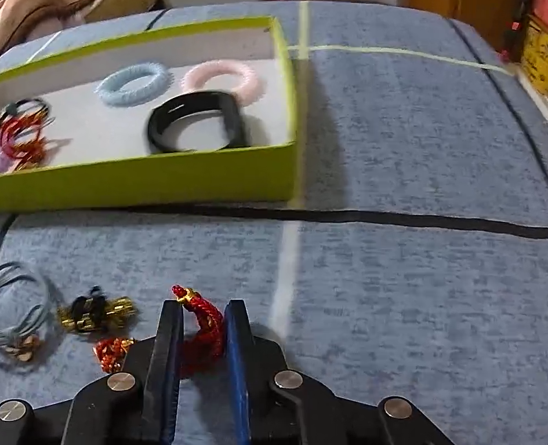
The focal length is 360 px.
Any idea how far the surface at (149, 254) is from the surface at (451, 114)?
0.196 meters.
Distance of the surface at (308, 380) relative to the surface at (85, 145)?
0.191 meters.
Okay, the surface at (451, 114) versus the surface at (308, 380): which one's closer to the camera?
The surface at (308, 380).
